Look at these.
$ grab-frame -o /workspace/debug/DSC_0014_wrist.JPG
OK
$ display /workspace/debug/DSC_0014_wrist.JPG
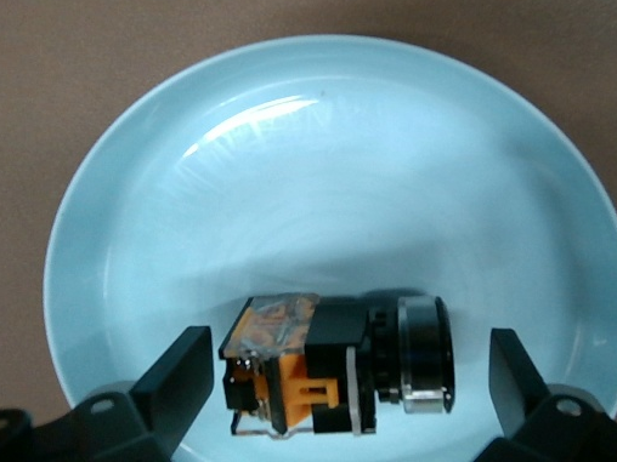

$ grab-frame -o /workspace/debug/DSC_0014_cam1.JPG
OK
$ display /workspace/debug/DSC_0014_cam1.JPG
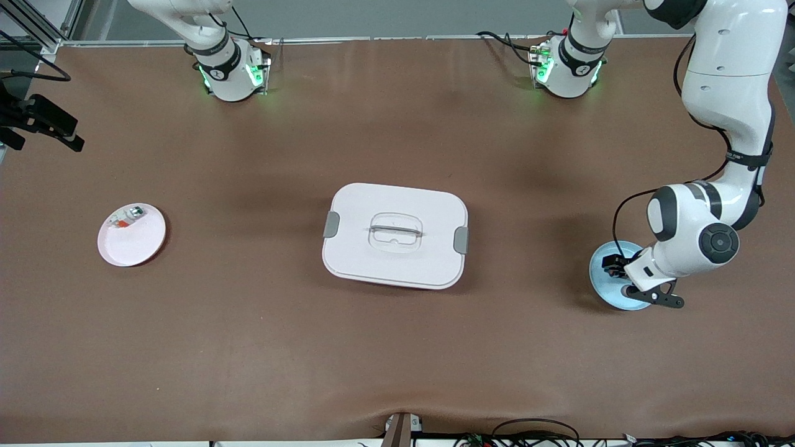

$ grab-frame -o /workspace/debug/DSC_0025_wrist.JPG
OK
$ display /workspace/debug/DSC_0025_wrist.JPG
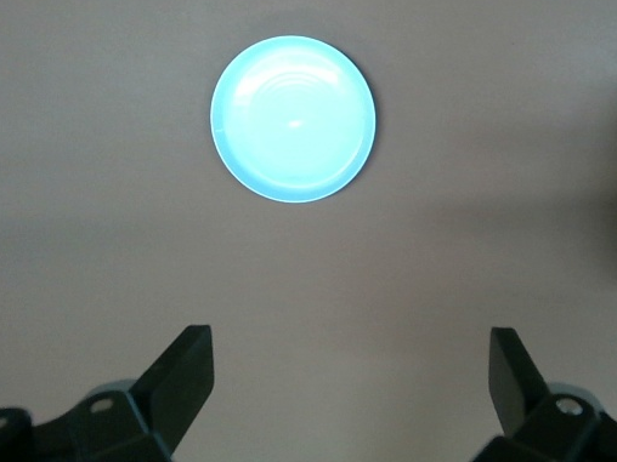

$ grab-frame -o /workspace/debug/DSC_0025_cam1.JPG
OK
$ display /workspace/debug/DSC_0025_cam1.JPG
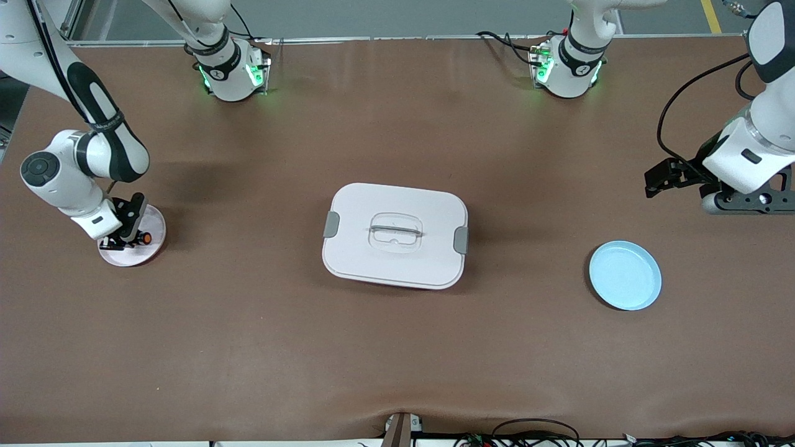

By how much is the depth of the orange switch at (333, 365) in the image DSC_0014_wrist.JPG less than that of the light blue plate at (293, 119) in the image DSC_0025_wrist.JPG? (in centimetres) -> 40.2
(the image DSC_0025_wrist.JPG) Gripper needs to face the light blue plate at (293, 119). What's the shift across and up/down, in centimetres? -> left: 8.9 and up: 9.4
